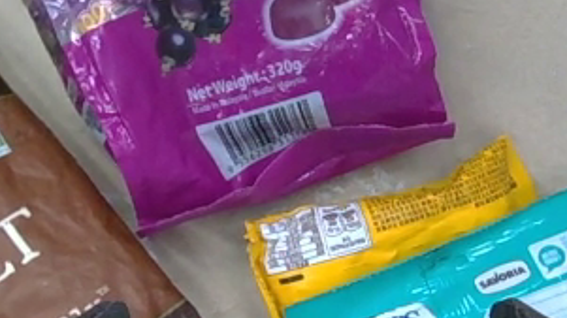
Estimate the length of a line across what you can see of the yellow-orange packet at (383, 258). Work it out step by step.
Physical size ≈ 10.7 cm
Opposite edges: (265, 300), (515, 212)
Apparent size = √((515 − 265)² + (300 − 212)²) = 265 px
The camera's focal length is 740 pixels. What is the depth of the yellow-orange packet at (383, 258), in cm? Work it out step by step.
Distance from the camera = focal length × physical size ÷ apparent size = 740 × 10.7 ÷ 265 = 29.9 cm
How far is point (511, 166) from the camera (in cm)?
31.1
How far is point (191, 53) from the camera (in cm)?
25.8
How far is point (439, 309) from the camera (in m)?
0.287
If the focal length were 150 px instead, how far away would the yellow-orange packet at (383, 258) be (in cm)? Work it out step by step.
Distance from the camera = focal length × physical size ÷ apparent size = 150 × 10.7 ÷ 265 = 6.1 cm
